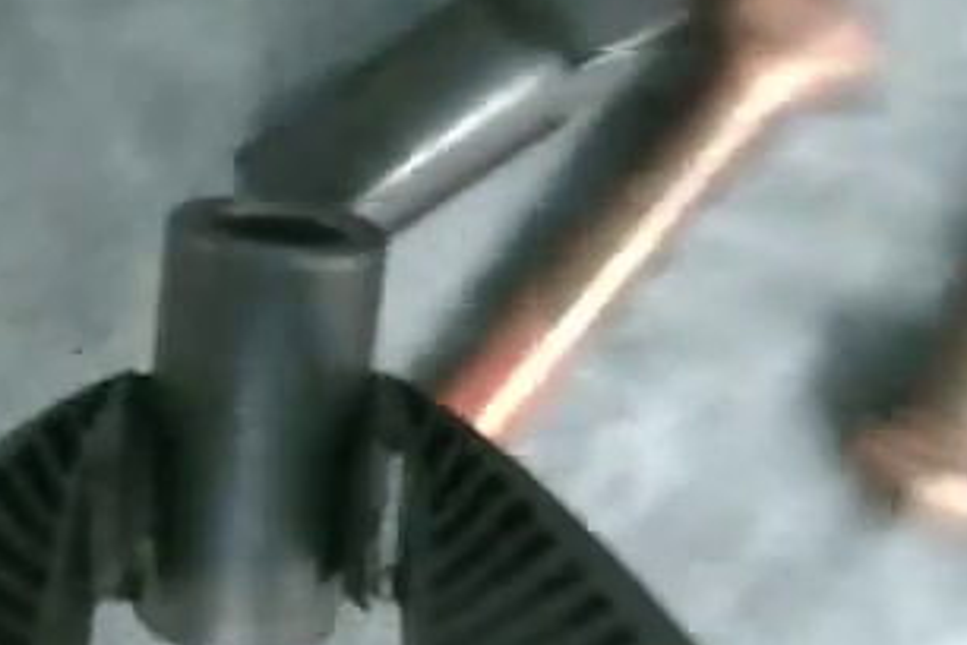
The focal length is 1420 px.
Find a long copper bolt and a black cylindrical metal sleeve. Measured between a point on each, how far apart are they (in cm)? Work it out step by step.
Long copper bolt: pixel (927, 460), depth ≈ 14.8 cm
Black cylindrical metal sleeve: pixel (273, 286), depth ≈ 11.6 cm
Offset in the image plane ≈ 7.0 cm
Depth offset = 14.8 - 11.6 = 3.2 cm
Straight-line distance = √(offset in the image plane² + depth offset²) = √(7.0² + 3.2²) = 7.7 cm
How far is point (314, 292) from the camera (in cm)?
11.6
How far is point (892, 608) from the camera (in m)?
0.159
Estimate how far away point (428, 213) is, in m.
0.153
